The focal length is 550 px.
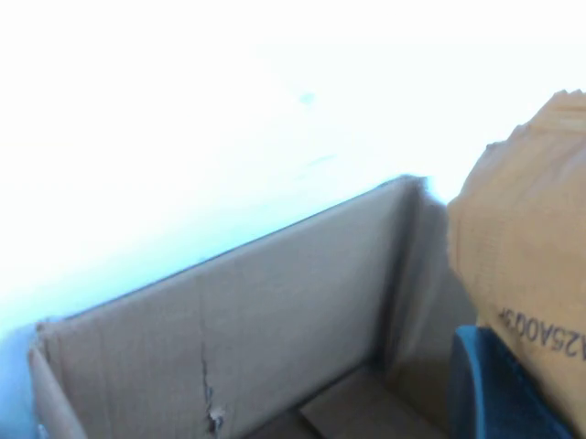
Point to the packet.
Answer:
(522,247)

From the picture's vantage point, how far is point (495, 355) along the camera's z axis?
95 mm

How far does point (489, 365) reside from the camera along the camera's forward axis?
0.092 meters

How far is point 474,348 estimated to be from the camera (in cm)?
9.7
